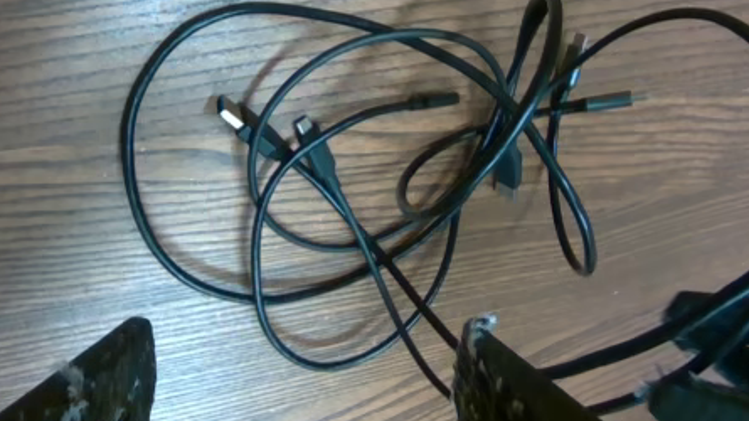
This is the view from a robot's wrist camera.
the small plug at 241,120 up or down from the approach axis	down
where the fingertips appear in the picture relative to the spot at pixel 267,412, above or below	above
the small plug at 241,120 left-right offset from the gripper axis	left by 3.2 centimeters
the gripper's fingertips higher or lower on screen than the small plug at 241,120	lower
